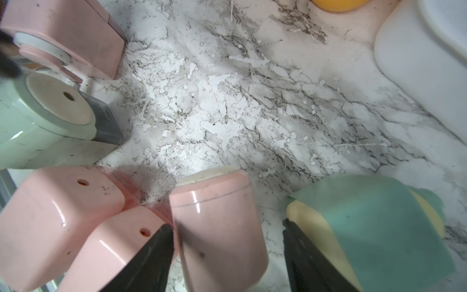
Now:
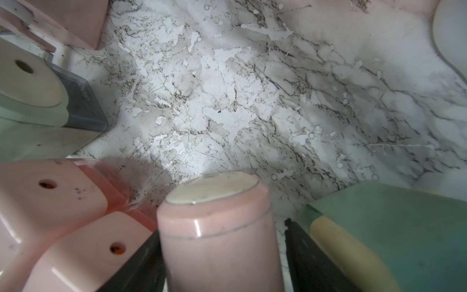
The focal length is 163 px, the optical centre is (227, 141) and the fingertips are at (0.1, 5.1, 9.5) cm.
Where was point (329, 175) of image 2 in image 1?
[305, 172]
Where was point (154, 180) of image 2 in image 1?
[161, 183]
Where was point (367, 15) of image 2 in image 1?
[325, 45]
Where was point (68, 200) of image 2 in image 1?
[97, 195]
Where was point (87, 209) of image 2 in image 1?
[111, 202]
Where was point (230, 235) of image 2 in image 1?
[221, 199]
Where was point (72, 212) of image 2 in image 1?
[101, 203]
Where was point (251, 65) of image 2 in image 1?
[237, 87]
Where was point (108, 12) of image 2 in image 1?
[124, 50]
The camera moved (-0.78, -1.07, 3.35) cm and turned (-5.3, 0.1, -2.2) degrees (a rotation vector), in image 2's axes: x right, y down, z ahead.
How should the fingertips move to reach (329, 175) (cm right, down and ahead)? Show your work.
Same point in image 1: (305, 172)
Lens distortion: small
Corrected for the turn = (305, 172) rotated by (5.3, -0.1, 2.2) degrees = (303, 159)
Shift in x = 303 − 329 = -26 px
Pixels from centre = 303 − 227 = 76 px
Depth = (focal length × move right − pixels from centre × move ahead) ÷ shift = (163 × (-0.78) − 76 × 3.35) ÷ (-26) = (-127.14 − 254.6) ÷ (-26) = -381.74 ÷ (-26) = 14.7 cm
Right of the camera ≈ 9.3 cm
Down from the camera ≈ 2.9 cm
From the fingertips = (right, down, depth) − fingertips = (9.3, 2.9, 14.7) − (0.1, 5.1, 9.5) = (9.2, -2.2, 5.2) cm
Between the fingers? no
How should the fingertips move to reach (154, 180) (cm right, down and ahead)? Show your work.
Same point in image 1: (161, 183)
Lens distortion: small, but non-square pixels can throw off triangulation
Depth by eye ≈ 15.6 cm
Right of the camera ≈ -7.0 cm
Down from the camera ≈ 3.4 cm
From the fingertips = (right, down, depth) − fingertips = (-7.0, 3.4, 15.6) − (0.1, 5.1, 9.5) = (-7.1, -1.7, 6.1) cm
Between the fingers? no
